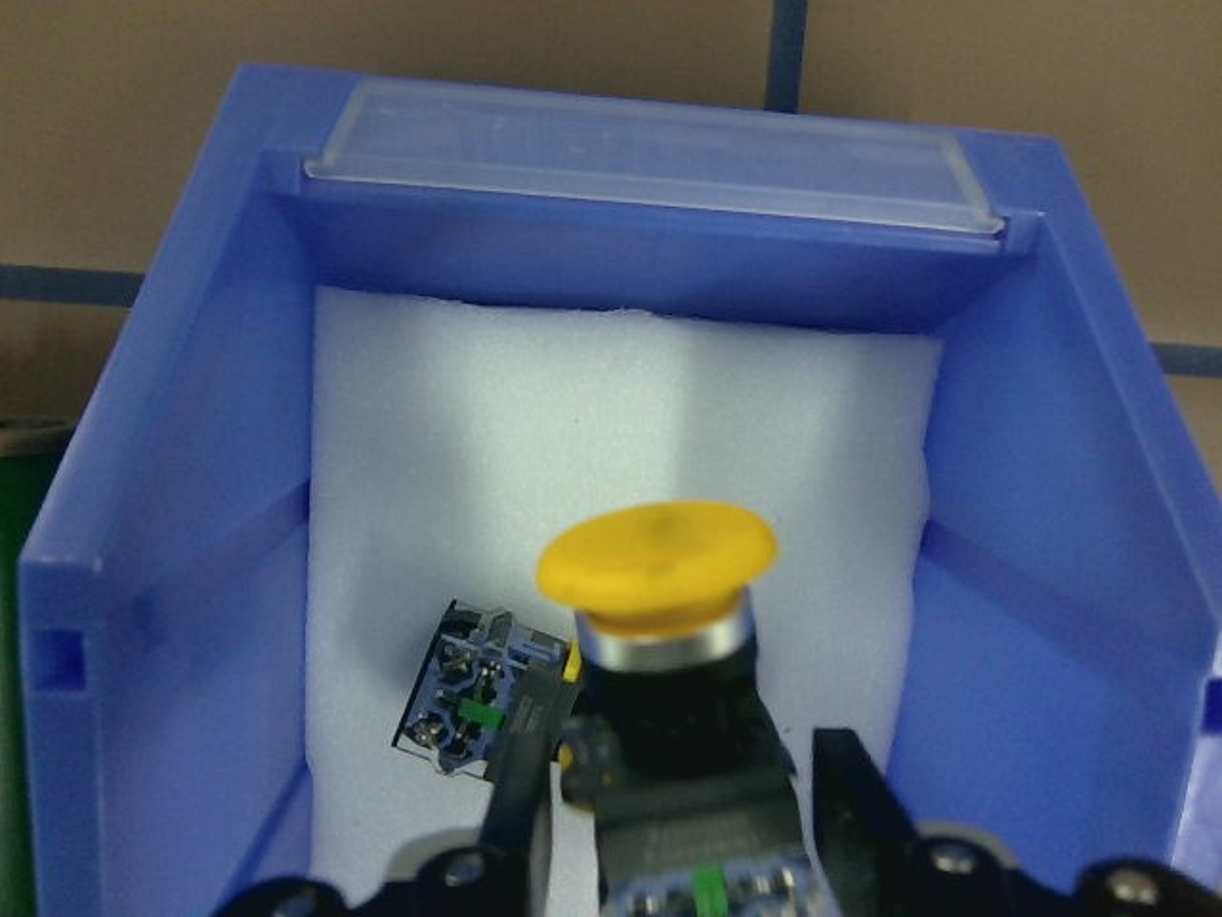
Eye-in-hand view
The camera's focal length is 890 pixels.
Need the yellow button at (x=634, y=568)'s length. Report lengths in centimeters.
Roughly 4.2 centimeters at its longest.
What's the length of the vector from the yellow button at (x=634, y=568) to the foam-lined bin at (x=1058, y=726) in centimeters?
Close to 10.8 centimeters.
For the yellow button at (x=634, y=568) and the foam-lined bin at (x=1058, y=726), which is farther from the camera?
The foam-lined bin, by depth.
